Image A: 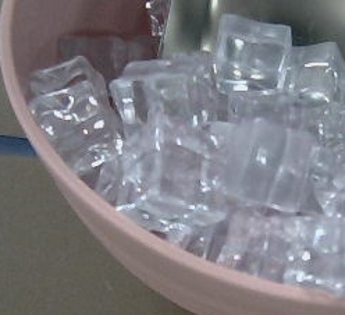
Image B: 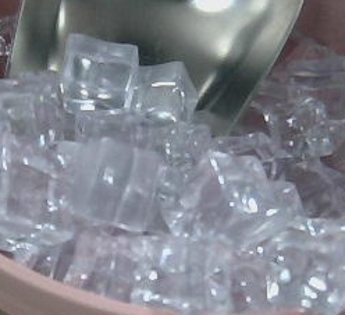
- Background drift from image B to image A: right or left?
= right
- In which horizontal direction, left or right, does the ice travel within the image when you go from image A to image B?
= left
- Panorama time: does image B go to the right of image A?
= yes
